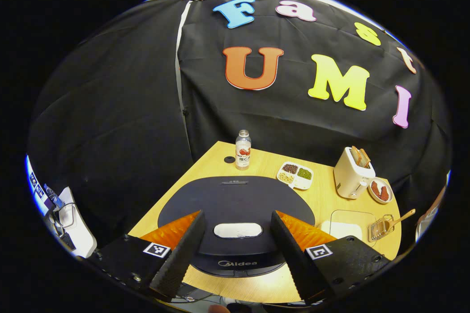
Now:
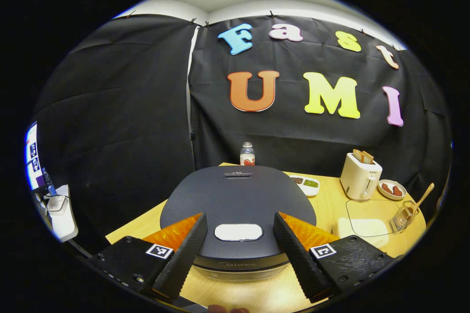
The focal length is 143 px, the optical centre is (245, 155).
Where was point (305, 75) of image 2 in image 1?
[313, 57]
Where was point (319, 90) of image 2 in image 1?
[327, 75]
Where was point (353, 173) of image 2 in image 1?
[347, 174]
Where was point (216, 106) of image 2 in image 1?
[210, 82]
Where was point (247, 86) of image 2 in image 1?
[245, 62]
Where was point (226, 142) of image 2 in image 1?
[220, 120]
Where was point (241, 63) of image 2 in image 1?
[240, 37]
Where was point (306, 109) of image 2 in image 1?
[310, 93]
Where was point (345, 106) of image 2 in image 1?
[352, 96]
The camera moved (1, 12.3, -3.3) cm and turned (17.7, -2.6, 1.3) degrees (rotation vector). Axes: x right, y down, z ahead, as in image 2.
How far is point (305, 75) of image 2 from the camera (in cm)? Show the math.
Match in image 1: (313, 57)
Lens distortion: too large to triangulate
Depth ≈ 64.5 cm
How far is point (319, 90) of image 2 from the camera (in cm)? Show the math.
Match in image 1: (327, 75)
Lens distortion: too large to triangulate
Depth ≈ 64.5 cm
